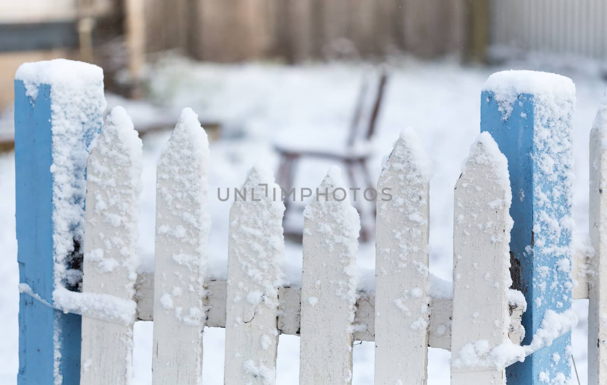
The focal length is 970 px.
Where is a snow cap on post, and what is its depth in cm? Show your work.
Pixel: (530, 85)
Edge pixels: (482, 88), (575, 89)
Size in pixels = sqrt((575 - 482)^2 + (89 - 88)^2) = 93 px
Real size ≈ 14.5 cm
Distance from the camera = focal length * real size / size in pixels = 970 * 14.5 / 93 = 151.2 cm
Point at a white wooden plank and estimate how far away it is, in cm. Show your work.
Pixel: (293, 313)
Edge pixels: (135, 298), (518, 328)
Size in pixels = sqrt((518 - 135)^2 + (328 - 298)^2) = 384 px
Real size ≈ 62.8 cm
Distance from the camera = focal length * real size / size in pixels = 970 * 62.8 / 384 = 158.6 cm
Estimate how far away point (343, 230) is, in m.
1.544
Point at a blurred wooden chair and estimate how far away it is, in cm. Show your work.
Pixel: (345, 151)
Edge pixels: (290, 236), (387, 70)
Size in pixels = sqrt((387 - 290)^2 + (236 - 70)^2) = 192 px
Real size ≈ 85.9 cm
Distance from the camera = focal length * real size / size in pixels = 970 * 85.9 / 192 = 434.0 cm
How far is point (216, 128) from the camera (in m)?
6.144
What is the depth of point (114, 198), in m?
1.637
